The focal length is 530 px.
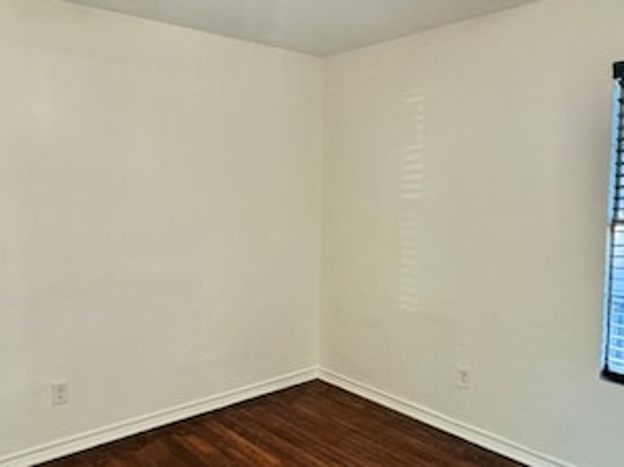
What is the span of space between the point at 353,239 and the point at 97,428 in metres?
2.07

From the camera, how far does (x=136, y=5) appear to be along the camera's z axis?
9.08 ft

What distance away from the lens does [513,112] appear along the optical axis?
297cm

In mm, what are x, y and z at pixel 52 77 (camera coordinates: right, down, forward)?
(-1372, -824, 2668)

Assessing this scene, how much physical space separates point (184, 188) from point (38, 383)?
138cm

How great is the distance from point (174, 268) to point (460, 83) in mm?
2047

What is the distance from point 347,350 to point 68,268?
2068 millimetres

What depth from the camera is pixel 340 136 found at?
389cm

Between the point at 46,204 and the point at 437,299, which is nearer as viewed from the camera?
the point at 46,204

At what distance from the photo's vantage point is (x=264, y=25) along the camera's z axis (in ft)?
10.4

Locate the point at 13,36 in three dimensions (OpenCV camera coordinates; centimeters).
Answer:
(-150, -99, 253)

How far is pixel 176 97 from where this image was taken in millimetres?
3166

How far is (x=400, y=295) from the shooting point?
140 inches

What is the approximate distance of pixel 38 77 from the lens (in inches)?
103

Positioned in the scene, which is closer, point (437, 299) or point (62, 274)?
point (62, 274)

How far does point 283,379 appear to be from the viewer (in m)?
3.93

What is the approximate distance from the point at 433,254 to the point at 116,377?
2050 mm

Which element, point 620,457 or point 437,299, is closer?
point 620,457

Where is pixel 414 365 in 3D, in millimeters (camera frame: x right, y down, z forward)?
(645, 849, 3502)

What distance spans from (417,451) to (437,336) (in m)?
0.69

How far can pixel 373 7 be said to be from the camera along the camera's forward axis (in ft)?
9.48
